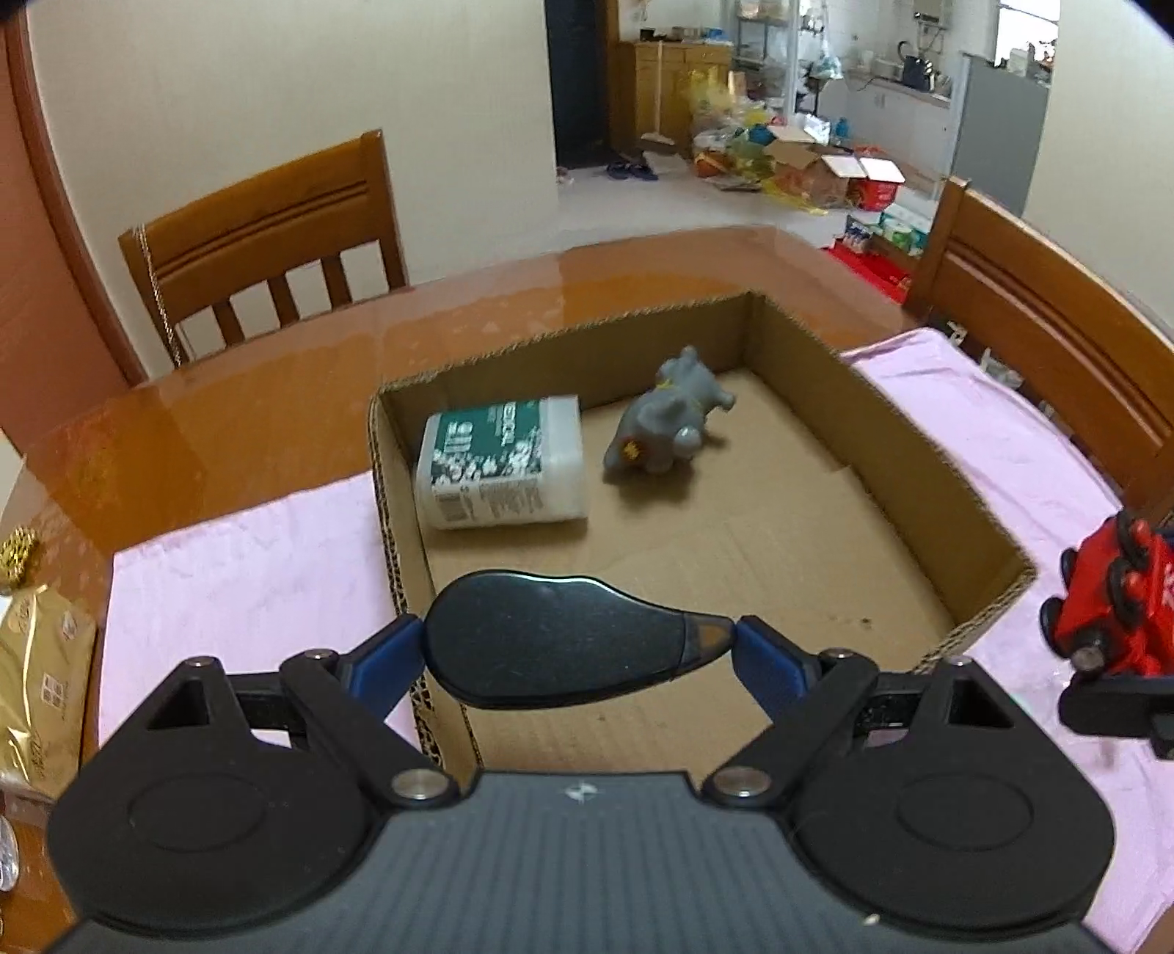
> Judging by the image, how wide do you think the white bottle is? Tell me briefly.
Best guess: 8.1cm.
